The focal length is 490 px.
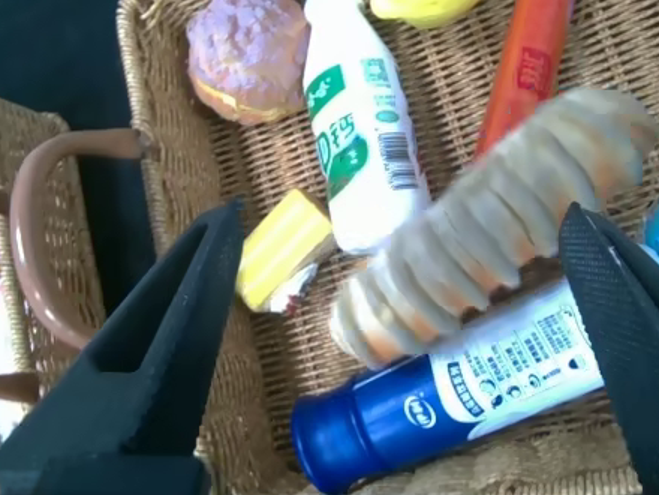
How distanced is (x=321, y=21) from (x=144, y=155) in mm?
117

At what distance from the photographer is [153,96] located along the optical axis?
27.5cm

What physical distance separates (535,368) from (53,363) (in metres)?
0.26

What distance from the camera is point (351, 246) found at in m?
0.24

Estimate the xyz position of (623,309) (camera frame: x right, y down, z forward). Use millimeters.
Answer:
(59, 12, 94)

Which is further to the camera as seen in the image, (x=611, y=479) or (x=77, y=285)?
(x=77, y=285)

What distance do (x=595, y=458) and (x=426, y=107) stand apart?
0.639 feet

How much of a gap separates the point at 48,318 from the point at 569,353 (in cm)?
20.9

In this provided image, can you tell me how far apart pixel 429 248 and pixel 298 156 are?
0.14 meters

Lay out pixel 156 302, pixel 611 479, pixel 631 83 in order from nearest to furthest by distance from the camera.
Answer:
pixel 156 302 < pixel 611 479 < pixel 631 83

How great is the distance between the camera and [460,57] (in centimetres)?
27.2

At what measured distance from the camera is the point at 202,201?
28.9 cm

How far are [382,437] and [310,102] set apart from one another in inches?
6.60

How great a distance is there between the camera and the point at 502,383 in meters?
0.20

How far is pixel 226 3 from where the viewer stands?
0.26m

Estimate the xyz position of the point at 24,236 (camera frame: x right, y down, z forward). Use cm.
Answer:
(-12.2, -0.5, 20.2)

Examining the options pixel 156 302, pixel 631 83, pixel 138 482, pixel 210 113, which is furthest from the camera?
pixel 210 113

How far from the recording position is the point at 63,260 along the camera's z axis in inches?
12.89

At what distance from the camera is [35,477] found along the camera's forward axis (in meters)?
0.06

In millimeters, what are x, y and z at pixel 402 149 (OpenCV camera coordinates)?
(35, -47, 233)

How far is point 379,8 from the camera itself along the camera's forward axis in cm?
25.5

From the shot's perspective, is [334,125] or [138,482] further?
[334,125]

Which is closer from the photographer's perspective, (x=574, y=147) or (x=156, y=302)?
(x=156, y=302)
